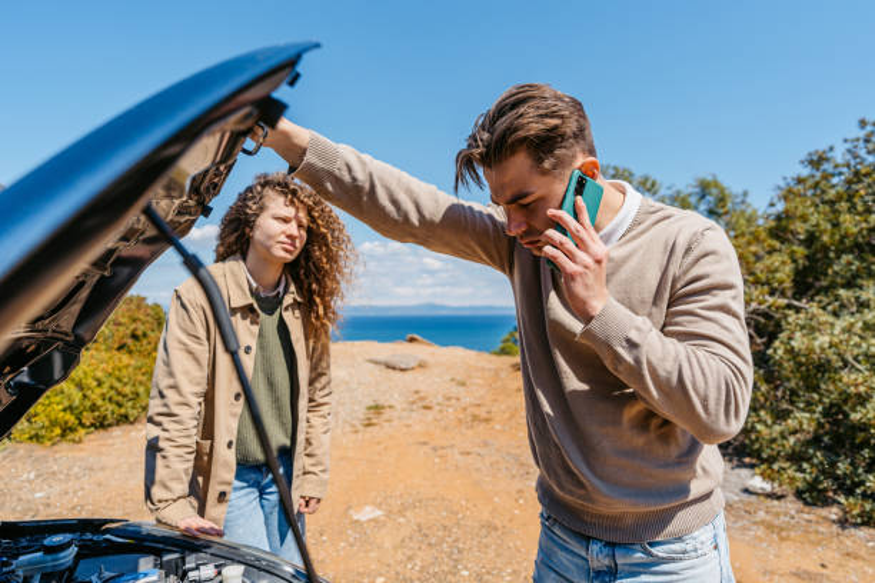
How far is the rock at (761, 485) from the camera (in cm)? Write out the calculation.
Edge pixels: (746, 481), (774, 490)
Actual size: about 30.6 cm
Size in pixels = sqrt((774 - 746)^2 + (490 - 481)^2) = 29 px
Focal length: about 510 px
Depth = focal length * actual size / size in pixels = 510 * 30.6 / 29 = 538.1 cm
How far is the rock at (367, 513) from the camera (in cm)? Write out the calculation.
Edge pixels: (352, 519), (383, 510)
Actual size: about 31.8 cm
Size in pixels = sqrt((383 - 352)^2 + (519 - 510)^2) = 32 px
Depth = focal length * actual size / size in pixels = 510 * 31.8 / 32 = 506.8 cm
